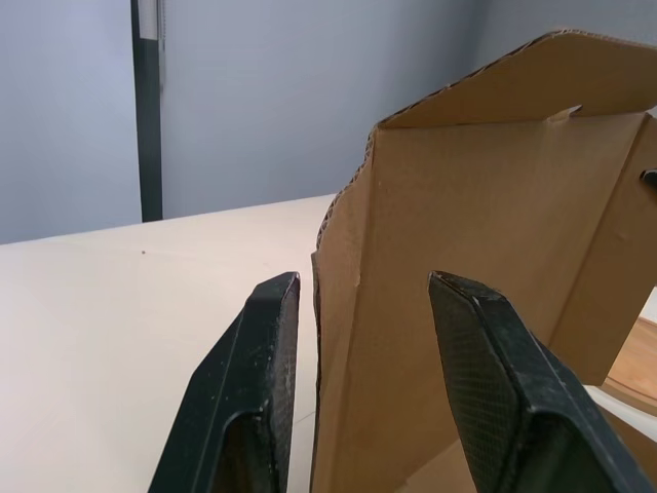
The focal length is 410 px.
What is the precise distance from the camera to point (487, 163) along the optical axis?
0.460 feet

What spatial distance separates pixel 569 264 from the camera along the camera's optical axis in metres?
0.262

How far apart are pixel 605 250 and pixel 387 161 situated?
23.7 cm

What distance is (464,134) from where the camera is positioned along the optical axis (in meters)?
0.125

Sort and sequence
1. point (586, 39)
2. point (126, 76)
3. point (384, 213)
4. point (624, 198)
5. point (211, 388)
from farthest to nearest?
point (126, 76)
point (624, 198)
point (384, 213)
point (586, 39)
point (211, 388)

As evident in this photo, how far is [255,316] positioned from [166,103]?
801 millimetres

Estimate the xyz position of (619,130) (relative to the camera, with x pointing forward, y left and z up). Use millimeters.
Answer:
(215, -154, 64)

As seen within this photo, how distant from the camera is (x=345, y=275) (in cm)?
11.5

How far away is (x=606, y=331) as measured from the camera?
0.291 metres

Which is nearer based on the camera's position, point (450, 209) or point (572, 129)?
point (450, 209)

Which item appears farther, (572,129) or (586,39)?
(572,129)

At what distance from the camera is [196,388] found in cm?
6.2

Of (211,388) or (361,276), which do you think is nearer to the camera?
(211,388)

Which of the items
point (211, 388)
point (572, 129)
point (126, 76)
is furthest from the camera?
point (126, 76)

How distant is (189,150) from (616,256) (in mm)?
755

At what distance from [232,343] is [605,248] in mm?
287

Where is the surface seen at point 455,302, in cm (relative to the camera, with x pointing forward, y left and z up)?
(8.2, -2.5, -1.0)

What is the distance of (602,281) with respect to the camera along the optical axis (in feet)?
0.925

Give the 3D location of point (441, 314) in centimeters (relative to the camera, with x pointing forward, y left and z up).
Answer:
(9.1, -2.5, -1.4)

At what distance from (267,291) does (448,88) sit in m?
0.061

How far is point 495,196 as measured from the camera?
154 millimetres

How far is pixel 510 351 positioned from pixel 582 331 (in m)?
0.283

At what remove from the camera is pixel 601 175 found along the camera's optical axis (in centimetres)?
22.7
